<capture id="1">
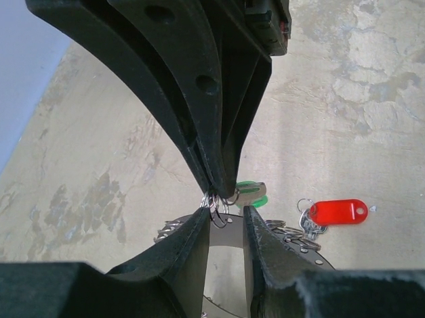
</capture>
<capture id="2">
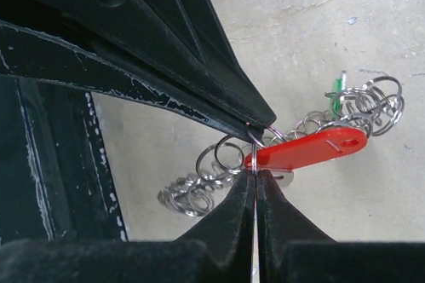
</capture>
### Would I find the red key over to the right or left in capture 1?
Right

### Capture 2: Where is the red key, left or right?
Right

